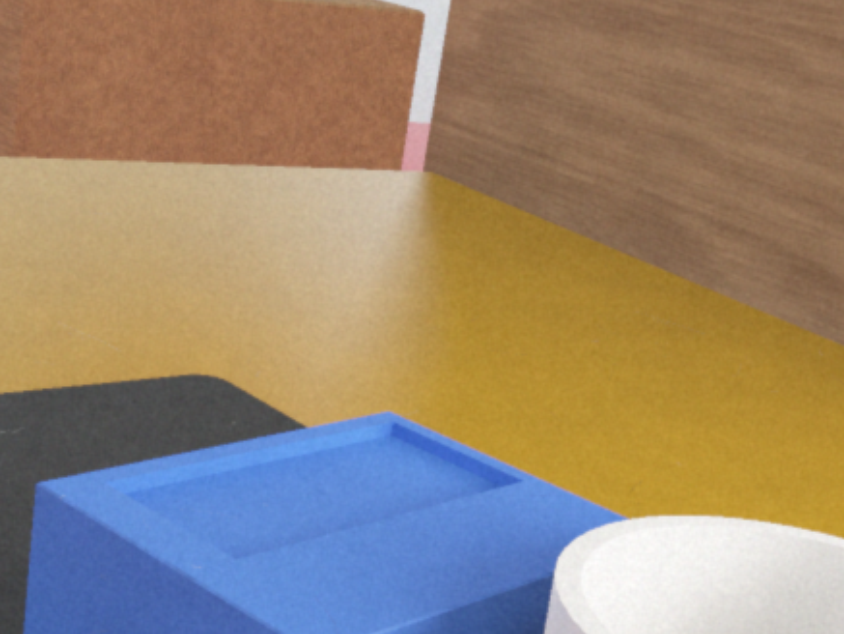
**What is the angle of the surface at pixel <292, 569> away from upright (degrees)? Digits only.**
90

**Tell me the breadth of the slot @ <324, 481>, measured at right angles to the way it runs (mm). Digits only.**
43

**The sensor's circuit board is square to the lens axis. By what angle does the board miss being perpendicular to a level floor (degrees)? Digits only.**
15

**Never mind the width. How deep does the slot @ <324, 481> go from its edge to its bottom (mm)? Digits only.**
4

